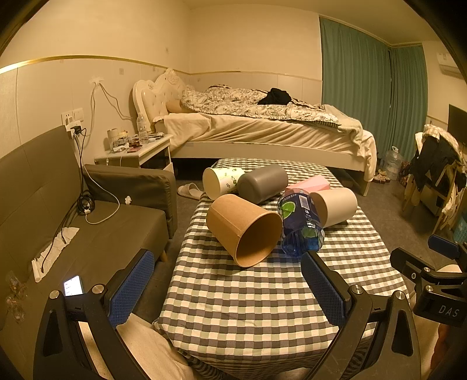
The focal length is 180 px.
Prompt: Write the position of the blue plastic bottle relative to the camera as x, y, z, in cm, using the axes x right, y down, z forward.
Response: (10.3, 3.1, 23.7)

